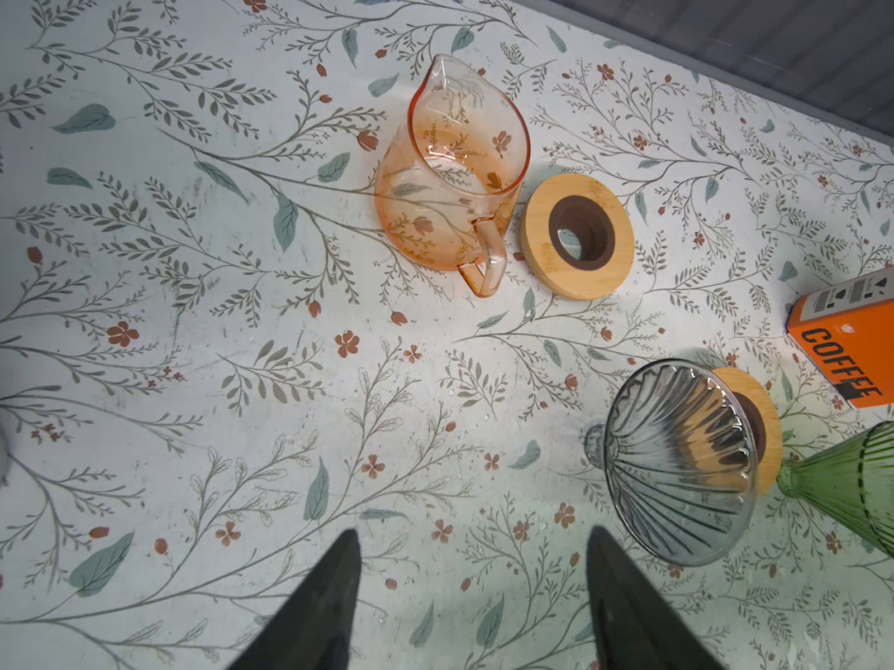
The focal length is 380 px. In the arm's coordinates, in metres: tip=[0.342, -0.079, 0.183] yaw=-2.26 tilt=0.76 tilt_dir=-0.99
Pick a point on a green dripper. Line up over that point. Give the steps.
Green dripper: pixel (857, 473)
Spot straight below the gripper: (399, 481)
Error right in the picture ≈ 0.313 m
Error up in the picture ≈ 0.002 m
Picture right, in the arm's axes = (cos(yaw), sin(yaw)) = (cos(-2.26), sin(-2.26)) = (-0.636, -0.772)
Picture up, in the arm's axes = (-sin(yaw), cos(yaw)) = (0.772, -0.636)
Move = error right * picture right + error up * picture up = 0.313 * (-0.636, -0.772) + 0.002 * (0.772, -0.636) = (-0.198, -0.243) m
New position = tip + move = (0.342, -0.079) + (-0.198, -0.243) = (0.144, -0.322) m
Distance to move = sqrt((-0.198)^2 + (-0.243)^2) = 0.313 m
Lined up before moving (within 0.02 m)? 0.313 >= 0.02, so no
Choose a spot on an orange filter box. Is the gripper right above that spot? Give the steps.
Orange filter box: pixel (883, 329)
Spot straight below the gripper: (399, 481)
Error right in the picture ≈ 0.401 m
Error up in the picture ≈ 0.110 m
Picture right, in the arm's axes = (cos(yaw), sin(yaw)) = (cos(-2.26), sin(-2.26)) = (-0.636, -0.772)
Picture up, in the arm's axes = (-sin(yaw), cos(yaw)) = (0.772, -0.636)
Move = error right * picture right + error up * picture up = 0.401 * (-0.636, -0.772) + 0.110 * (0.772, -0.636) = (-0.170, -0.380) m
New position = tip + move = (0.342, -0.079) + (-0.170, -0.380) = (0.172, -0.459) m
Distance to move = sqrt((-0.170)^2 + (-0.380)^2) = 0.416 m
Lined up (within 0.02 m)? 0.416 >= 0.02, so no
